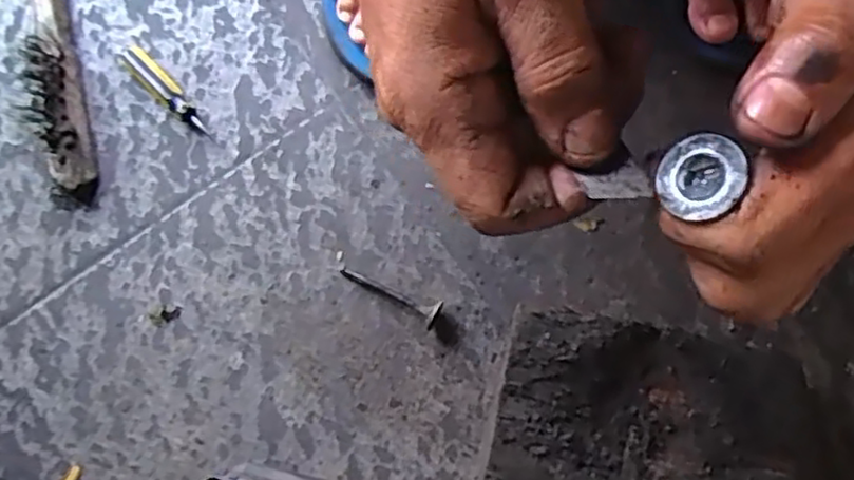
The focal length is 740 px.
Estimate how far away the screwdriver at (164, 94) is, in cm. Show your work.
Opposite edges: (123, 49), (208, 133)
Actual size across the view ≈ 8.3 cm
Size in the image = √((208 - 123)² + (133 - 49)²) = 120 px
Distance from the camera = focal length · actual size / size in the image = 740 · 8.3 / 120 = 51.2 cm
